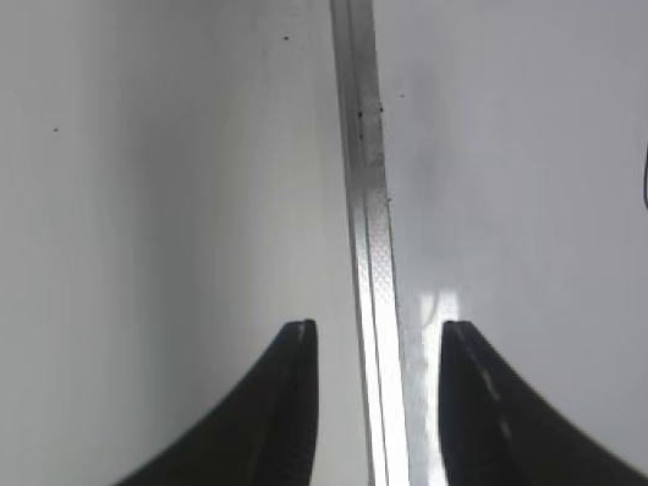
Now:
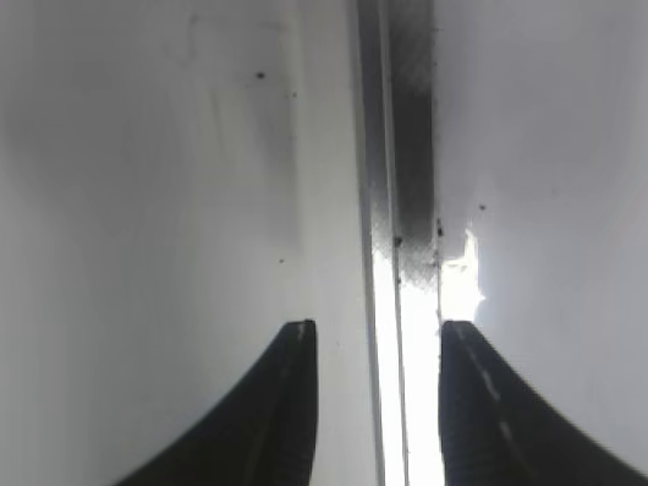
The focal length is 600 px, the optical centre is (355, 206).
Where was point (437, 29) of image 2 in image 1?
[375, 11]
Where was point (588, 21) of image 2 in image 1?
[446, 6]
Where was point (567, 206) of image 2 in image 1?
[446, 98]
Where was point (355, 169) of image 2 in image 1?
[337, 83]
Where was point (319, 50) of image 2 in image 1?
[319, 24]
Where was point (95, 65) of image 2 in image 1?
[209, 33]
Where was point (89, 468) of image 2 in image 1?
[182, 270]
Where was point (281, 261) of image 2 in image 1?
[299, 136]
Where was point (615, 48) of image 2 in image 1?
[460, 19]
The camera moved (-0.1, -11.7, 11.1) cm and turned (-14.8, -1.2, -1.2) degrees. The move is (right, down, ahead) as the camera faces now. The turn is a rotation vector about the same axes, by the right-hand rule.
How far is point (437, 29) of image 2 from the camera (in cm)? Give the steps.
Same point in image 1: (375, 11)
Lens distortion: small
Corrected for the turn = (375, 11) rotated by (14.8, 1.2, 1.2) degrees = (398, -180)
Shift in y = -180 − 29 = -209 px
Pixels from centre = -180 − 206 = -386 px
Depth = (focal length × move down − pixels from centre × move ahead) / shift = (600 × (-11.7) − (-386) × 11.1) / (-209) = (-7020 − (-4284.6)) / (-209) = -2735.4 / (-209) = 13.1 cm
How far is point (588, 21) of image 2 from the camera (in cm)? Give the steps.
Same point in image 1: (446, 6)
Lens distortion: small
Corrected for the turn = (446, 6) rotated by (14.8, 1.2, 1.2) degrees = (479, -186)
Shift in y = -186 − 21 = -207 px
Pixels from centre = -186 − 206 = -392 px
Depth = (focal length × move down − pixels from centre × move ahead) / shift = (600 × (-11.7) − (-392) × 11.1) / (-207) = (-7020 − (-4351.2)) / (-207) = -2668.8 / (-207) = 12.9 cm
